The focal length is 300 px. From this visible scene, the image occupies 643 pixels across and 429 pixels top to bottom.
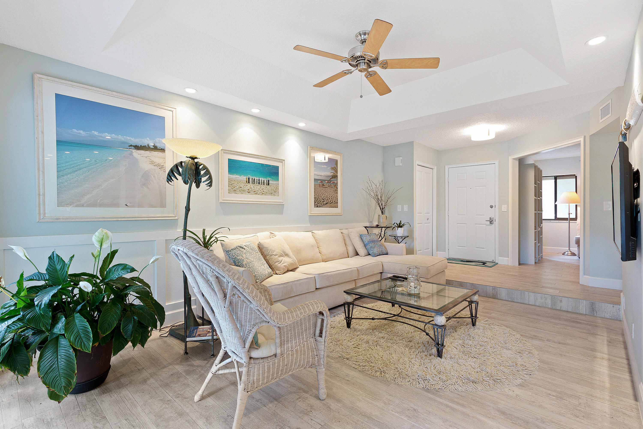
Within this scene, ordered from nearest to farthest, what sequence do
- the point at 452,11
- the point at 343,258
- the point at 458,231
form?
1. the point at 452,11
2. the point at 343,258
3. the point at 458,231

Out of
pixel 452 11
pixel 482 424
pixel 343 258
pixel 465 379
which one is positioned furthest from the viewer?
pixel 343 258

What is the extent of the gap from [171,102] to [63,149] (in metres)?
1.07

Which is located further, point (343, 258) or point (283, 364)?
point (343, 258)

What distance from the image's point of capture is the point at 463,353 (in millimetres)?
2398

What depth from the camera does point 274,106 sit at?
355 centimetres

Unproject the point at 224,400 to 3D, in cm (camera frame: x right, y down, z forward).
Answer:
(-59, 113, 183)

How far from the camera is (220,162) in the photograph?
11.5ft

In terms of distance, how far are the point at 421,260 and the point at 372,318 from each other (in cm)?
158

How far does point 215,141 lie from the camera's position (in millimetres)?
3480

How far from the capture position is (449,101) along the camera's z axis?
3590mm

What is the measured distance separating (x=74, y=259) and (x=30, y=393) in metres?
1.04

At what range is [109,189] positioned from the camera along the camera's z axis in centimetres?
274

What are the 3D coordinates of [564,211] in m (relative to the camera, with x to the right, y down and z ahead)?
(6.05, -0.07, 7.48)

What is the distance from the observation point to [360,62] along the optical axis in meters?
2.54

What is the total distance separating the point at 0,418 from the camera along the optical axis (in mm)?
1663

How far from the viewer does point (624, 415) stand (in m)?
1.68

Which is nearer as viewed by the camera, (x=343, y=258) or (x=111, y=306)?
(x=111, y=306)

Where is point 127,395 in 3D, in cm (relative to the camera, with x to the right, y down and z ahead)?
(-122, 113, 188)

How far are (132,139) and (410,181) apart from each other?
444 cm

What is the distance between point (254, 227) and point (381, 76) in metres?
2.43

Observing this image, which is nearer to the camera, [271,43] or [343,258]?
[271,43]

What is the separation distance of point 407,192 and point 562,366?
376cm
